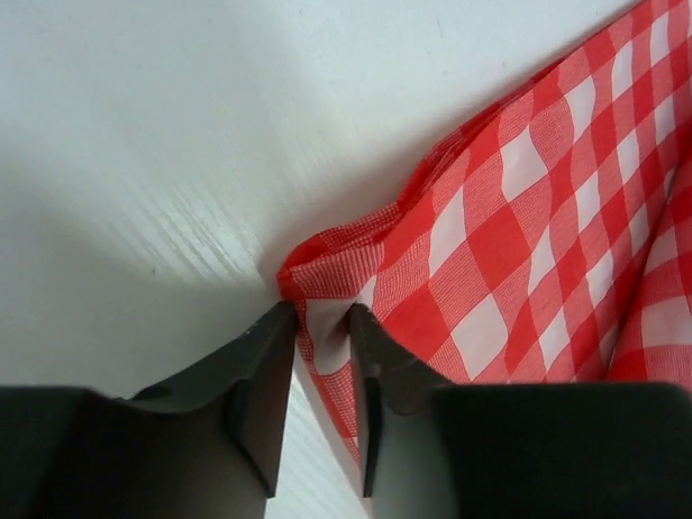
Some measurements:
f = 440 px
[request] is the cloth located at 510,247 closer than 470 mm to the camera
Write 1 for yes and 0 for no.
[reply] 1
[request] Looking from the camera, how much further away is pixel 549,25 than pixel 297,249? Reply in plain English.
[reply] Roughly 79 mm farther from the camera.
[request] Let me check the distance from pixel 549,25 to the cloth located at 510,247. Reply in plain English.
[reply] Just about 125 mm.
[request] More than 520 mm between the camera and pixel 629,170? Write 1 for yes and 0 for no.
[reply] 0
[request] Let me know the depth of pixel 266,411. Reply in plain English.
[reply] Close to 100 mm.
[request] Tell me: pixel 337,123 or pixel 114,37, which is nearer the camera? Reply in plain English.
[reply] Pixel 114,37 is the nearer one.
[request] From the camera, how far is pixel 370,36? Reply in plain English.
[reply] About 162 mm from the camera.
